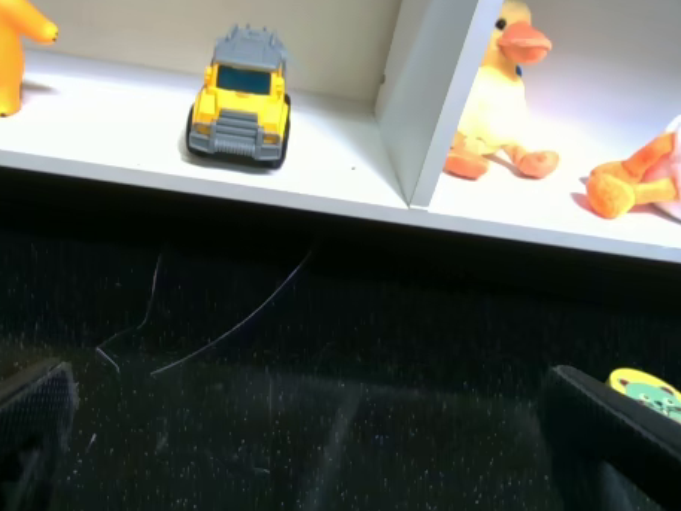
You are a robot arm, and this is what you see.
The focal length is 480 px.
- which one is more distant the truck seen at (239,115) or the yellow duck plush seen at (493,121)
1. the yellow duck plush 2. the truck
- 1.
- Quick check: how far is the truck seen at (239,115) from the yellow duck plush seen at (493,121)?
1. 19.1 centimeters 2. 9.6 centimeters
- 1.
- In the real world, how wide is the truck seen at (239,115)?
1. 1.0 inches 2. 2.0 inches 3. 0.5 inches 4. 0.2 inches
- 2.
